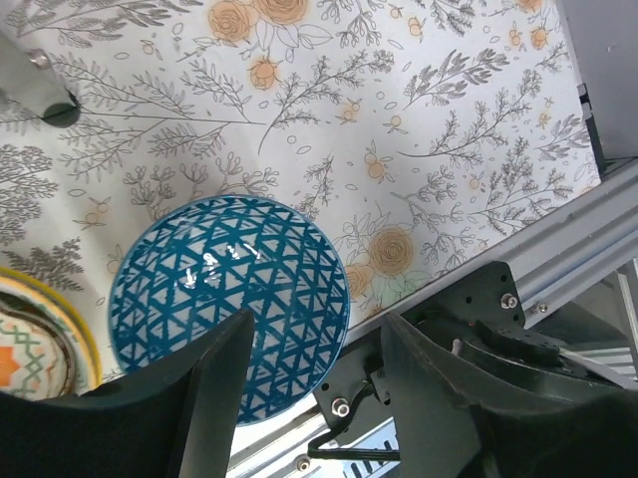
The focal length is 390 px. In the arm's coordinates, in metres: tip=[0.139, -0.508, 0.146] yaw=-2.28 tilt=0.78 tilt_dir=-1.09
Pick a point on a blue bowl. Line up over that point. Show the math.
Blue bowl: at (224, 254)
Going straight down, the gripper lands at: (263, 252)
Gap right in the picture ≈ -0.021 m
Gap up in the picture ≈ -0.001 m
Picture right, in the arm's axes = (cos(yaw), sin(yaw)) = (cos(-2.28), sin(-2.28)) = (-0.651, -0.759)
Picture up, in the arm's axes = (-sin(yaw), cos(yaw)) = (0.759, -0.651)
Move = gap right × picture right + gap up × picture up = -0.021 × (-0.651, -0.759) + (-0.001) × (0.759, -0.651) = (0.013, 0.017) m
New position = tip + move = (0.139, -0.508) + (0.013, 0.017) = (0.152, -0.491) m
Distance to move = √(0.013² + 0.017²) = 0.021 m
Lined up before moving (within 0.02 m)? 0.021 ≥ 0.02, so no
